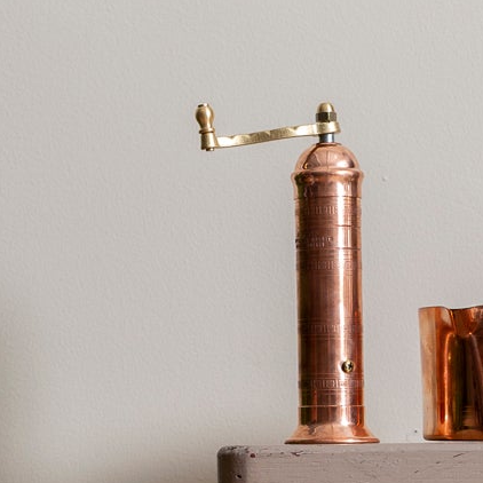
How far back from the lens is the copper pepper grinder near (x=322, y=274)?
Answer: Approx. 1.52 m.
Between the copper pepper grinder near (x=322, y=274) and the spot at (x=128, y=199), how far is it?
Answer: Approx. 0.28 m.
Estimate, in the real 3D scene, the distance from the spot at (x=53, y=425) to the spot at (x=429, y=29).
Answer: Approx. 0.41 m.
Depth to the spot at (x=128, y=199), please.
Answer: Approx. 1.75 m.
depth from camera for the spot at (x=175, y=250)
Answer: Approx. 1.75 m.
